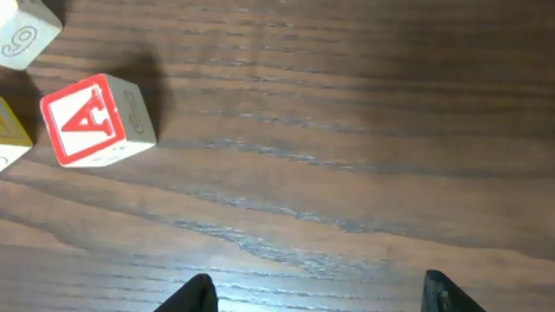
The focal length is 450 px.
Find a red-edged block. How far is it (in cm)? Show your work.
Pixel: (100, 129)
Opposite edges: (51, 137), (144, 105)
Size in the image = sqrt((144 - 51)**2 + (137 - 105)**2) = 98 px
Actual size ~ 3.9 cm
Depth = focal length * actual size / size in the image = 450 * 3.9 / 98 = 17.9 cm
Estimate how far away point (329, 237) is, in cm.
19.7
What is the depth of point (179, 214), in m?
0.202
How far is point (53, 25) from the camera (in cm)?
20.3
